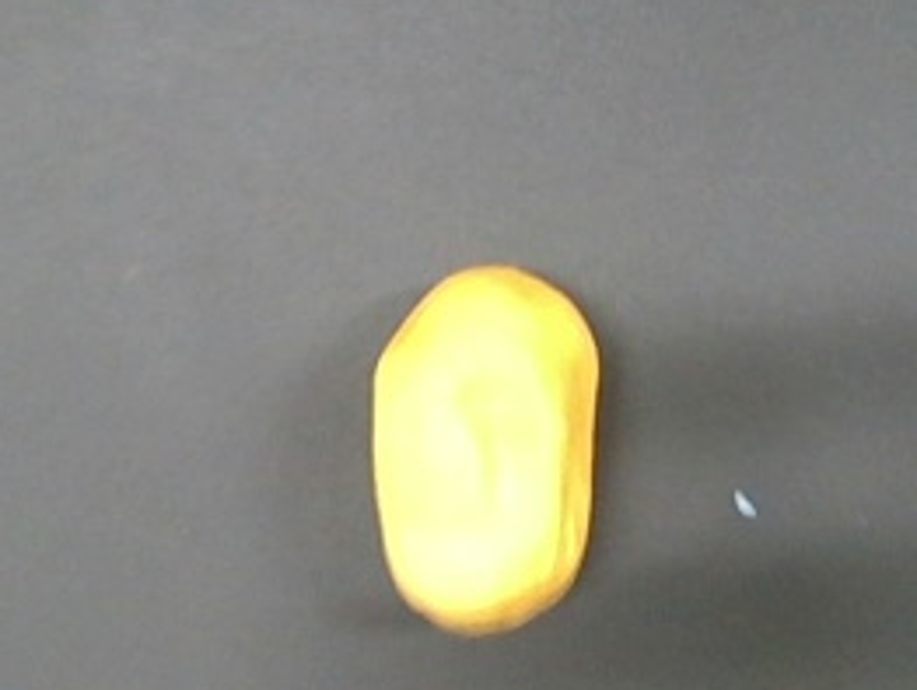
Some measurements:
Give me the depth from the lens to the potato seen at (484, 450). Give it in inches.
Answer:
13.1 in
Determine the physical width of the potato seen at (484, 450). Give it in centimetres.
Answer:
5.7 cm
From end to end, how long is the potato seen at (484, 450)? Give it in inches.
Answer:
3.7 in
